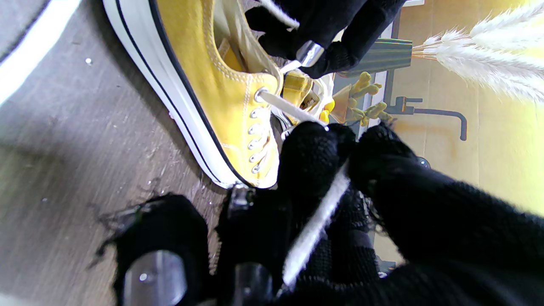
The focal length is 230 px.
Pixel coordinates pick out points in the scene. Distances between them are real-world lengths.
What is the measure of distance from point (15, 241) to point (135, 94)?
0.09 metres

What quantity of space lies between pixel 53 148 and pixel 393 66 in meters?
0.67

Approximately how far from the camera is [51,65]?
0.319 feet

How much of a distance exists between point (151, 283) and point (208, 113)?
12.3 centimetres

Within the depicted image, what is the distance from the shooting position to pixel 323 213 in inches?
3.35

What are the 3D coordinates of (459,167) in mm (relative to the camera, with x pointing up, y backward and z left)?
(-23, -488, -401)

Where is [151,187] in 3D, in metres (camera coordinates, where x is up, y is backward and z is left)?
(-0.022, -0.164, 0.084)

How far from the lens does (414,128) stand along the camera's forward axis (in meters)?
0.53

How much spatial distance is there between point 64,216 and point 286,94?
260mm

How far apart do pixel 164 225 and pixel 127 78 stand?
0.367 feet

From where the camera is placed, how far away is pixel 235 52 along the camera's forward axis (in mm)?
163

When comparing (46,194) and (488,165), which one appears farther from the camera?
(488,165)

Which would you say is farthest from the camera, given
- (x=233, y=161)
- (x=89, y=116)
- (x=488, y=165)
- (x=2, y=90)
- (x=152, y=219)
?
(x=488, y=165)

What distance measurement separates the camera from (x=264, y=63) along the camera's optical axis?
16.7 centimetres

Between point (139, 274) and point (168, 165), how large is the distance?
0.446 feet

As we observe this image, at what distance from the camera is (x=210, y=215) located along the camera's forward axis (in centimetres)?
25.1

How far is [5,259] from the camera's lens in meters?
0.09

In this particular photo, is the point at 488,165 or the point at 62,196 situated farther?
the point at 488,165

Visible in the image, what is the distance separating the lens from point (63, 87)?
103 mm

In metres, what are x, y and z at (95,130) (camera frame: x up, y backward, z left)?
(0.014, -0.120, 0.091)

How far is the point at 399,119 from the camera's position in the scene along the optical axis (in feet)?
1.81

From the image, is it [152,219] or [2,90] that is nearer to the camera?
[152,219]

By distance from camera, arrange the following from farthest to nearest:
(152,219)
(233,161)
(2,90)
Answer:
(233,161), (2,90), (152,219)
